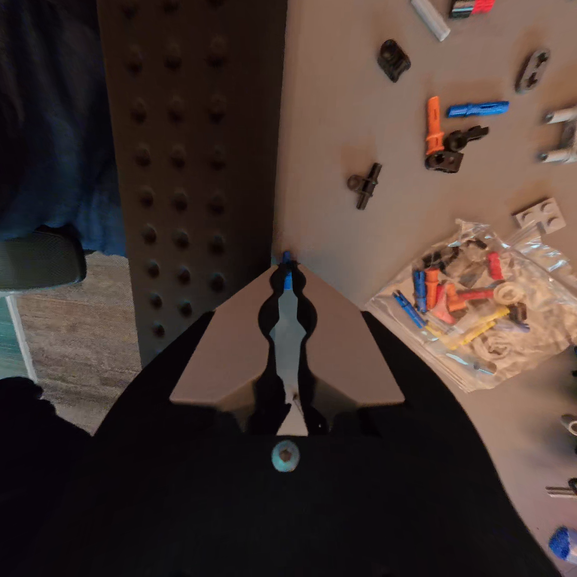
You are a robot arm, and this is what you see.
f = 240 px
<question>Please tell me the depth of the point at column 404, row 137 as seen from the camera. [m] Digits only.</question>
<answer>0.125</answer>
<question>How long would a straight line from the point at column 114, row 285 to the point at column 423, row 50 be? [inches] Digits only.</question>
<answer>50.6</answer>
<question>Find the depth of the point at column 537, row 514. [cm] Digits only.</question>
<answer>16.2</answer>
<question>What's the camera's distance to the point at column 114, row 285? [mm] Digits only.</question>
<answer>1080</answer>
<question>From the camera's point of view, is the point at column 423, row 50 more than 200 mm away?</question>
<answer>no</answer>
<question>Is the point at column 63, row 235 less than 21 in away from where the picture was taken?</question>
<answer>yes</answer>
